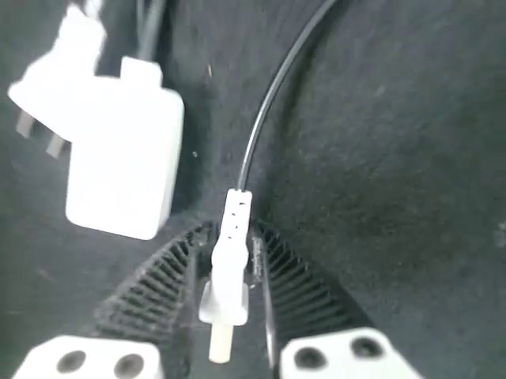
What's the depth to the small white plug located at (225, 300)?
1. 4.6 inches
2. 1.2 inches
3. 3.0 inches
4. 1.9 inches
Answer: 1.
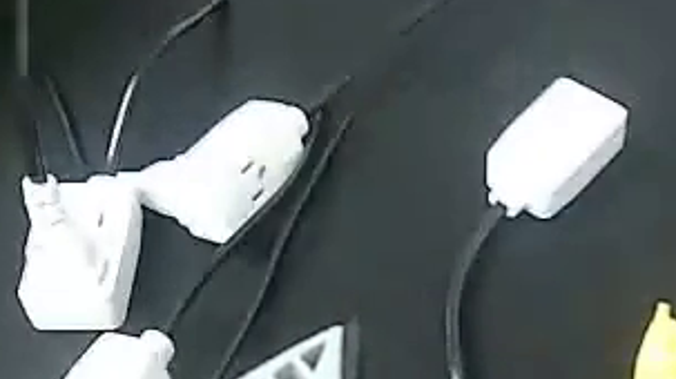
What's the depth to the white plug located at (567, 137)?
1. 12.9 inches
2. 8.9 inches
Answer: 1.
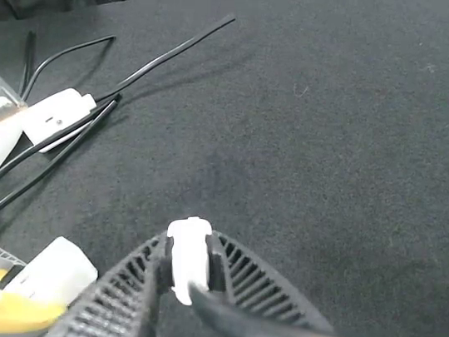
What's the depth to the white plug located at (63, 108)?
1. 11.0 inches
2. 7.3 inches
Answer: 1.
